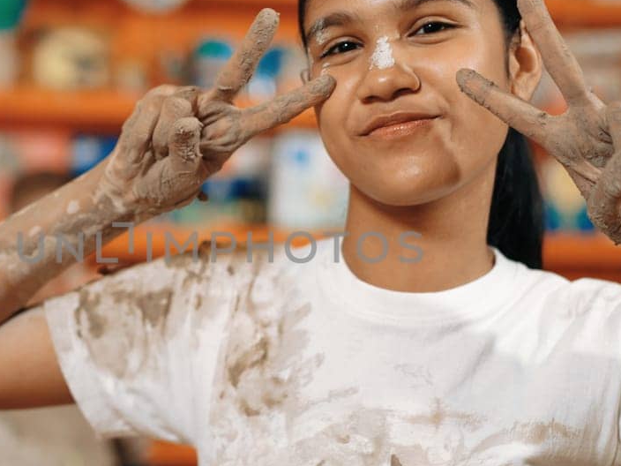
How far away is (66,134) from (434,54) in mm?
2573

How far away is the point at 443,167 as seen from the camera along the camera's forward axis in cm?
88

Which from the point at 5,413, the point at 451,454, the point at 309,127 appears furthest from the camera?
the point at 309,127

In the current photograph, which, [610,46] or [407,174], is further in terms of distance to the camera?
[610,46]

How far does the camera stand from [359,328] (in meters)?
0.90

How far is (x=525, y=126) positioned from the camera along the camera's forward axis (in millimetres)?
802

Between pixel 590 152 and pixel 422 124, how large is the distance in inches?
5.9

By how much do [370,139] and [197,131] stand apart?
0.49ft

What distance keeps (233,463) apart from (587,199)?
0.37 m

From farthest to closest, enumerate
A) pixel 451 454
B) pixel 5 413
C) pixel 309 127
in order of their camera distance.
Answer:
1. pixel 309 127
2. pixel 5 413
3. pixel 451 454

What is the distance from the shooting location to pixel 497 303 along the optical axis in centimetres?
90

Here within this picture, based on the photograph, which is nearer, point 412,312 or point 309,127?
point 412,312

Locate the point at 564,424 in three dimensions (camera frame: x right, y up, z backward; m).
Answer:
(0.20, -0.15, -0.85)

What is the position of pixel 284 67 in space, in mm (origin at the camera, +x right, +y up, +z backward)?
(-86, 534, -3333)

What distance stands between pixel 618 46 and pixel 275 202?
1315 mm

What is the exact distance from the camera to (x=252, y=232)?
3130 mm

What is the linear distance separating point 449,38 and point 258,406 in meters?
0.35

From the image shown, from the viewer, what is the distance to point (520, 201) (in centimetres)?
103

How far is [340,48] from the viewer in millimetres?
919

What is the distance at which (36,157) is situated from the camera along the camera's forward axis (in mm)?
3240

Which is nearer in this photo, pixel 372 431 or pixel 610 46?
pixel 372 431

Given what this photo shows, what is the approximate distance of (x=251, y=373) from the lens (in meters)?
0.91

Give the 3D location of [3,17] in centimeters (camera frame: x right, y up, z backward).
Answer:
(-90, 64, -297)
